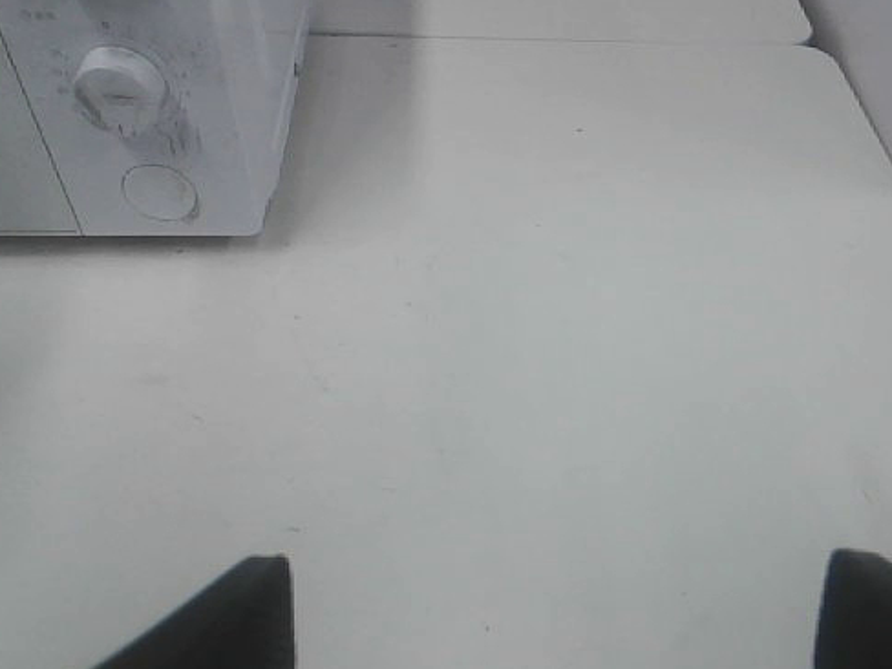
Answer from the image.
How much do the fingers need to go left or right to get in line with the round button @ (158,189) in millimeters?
Left by 197 millimetres
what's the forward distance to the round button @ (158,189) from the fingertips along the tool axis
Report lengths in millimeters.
Roughly 379 millimetres
